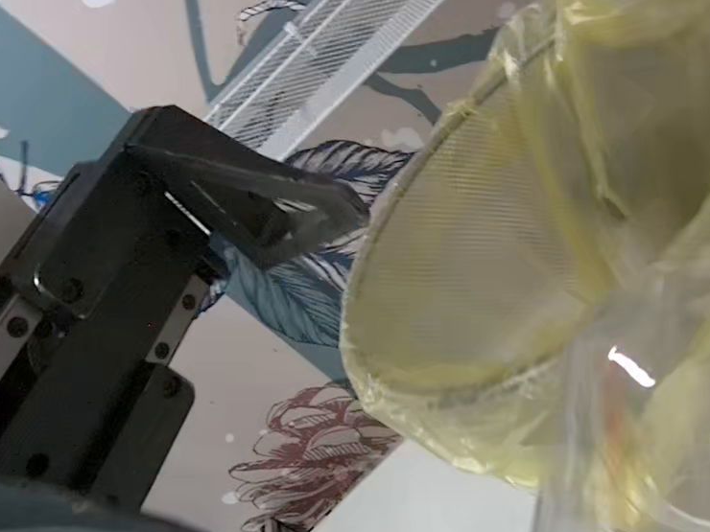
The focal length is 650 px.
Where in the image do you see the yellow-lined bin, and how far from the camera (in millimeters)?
[578, 185], 434 millimeters

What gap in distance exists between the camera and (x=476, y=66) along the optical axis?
2.194ft

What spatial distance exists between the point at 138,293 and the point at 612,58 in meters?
0.279

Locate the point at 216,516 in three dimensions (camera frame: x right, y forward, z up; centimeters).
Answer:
(-15.9, 85.4, -29.0)

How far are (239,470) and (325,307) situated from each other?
0.228m

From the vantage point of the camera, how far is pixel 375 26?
584 mm

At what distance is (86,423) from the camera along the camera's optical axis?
0.226 metres

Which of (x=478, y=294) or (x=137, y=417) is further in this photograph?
(x=478, y=294)

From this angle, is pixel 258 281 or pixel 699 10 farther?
pixel 258 281

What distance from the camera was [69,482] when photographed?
0.725 ft

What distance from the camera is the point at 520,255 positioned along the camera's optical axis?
46.2 centimetres

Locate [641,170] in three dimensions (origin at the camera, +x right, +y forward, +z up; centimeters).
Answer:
(19.2, 40.1, 6.0)

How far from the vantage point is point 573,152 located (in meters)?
0.423

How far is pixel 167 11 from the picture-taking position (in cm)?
63.0

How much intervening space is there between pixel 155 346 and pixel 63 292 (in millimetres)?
39

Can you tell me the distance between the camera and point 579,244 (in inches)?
18.10

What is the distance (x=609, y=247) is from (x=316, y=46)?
31.6 centimetres

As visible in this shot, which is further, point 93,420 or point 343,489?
point 343,489
